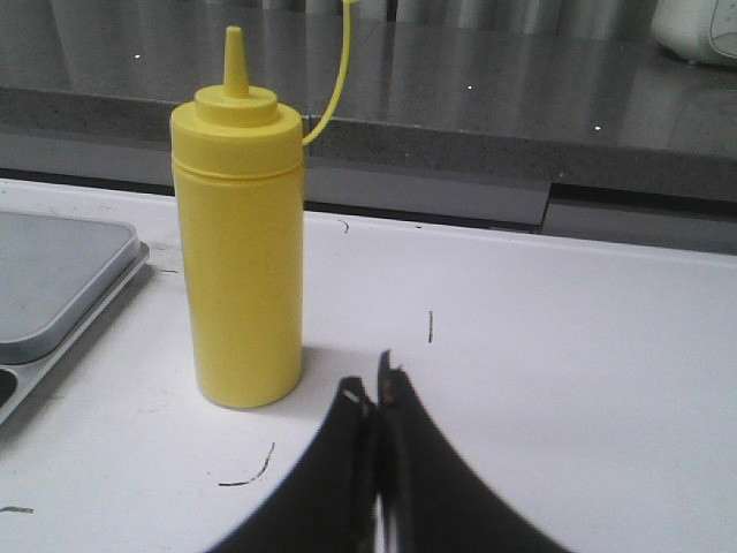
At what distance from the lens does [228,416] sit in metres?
0.323

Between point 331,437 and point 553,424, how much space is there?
0.281 metres

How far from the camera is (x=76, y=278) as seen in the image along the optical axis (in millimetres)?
367

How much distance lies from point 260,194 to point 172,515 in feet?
0.513

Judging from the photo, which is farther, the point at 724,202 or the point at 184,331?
the point at 724,202

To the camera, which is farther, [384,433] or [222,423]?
[222,423]

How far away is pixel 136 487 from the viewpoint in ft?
0.917

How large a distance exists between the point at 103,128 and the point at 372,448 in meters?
0.524

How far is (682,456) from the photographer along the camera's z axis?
1.050ft

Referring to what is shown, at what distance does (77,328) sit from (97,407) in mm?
54

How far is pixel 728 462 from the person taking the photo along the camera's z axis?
0.318 meters

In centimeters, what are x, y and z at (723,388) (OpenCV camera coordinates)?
(23.3, 8.1, 37.2)

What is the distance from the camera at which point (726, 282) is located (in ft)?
1.603

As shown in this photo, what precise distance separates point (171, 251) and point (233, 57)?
0.257 m

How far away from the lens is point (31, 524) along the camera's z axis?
25.9 cm

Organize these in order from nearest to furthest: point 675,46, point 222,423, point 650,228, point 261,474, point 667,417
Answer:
point 261,474, point 222,423, point 667,417, point 650,228, point 675,46

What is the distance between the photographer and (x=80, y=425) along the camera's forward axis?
0.309 m

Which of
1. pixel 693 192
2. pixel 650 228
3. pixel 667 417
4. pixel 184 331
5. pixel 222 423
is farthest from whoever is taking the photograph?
pixel 650 228

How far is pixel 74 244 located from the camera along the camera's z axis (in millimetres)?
401

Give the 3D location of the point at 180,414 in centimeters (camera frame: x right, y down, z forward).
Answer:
(-10.4, 8.5, 32.2)

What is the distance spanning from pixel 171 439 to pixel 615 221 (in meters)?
0.432

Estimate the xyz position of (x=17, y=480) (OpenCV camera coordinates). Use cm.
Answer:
(-16.9, 10.6, 27.8)

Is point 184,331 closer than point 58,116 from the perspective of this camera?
Yes
